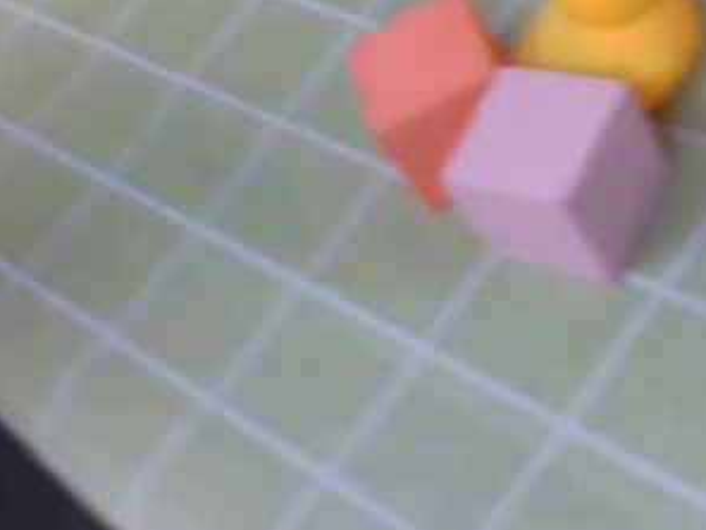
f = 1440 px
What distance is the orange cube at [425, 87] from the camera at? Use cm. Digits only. 36.8
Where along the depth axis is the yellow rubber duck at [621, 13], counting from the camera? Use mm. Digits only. 355
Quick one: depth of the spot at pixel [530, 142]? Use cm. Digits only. 33.6
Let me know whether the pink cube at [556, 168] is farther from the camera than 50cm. no
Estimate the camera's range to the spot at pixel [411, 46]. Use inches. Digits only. 14.9
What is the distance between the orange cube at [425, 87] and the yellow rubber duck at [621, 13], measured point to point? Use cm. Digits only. 5.2
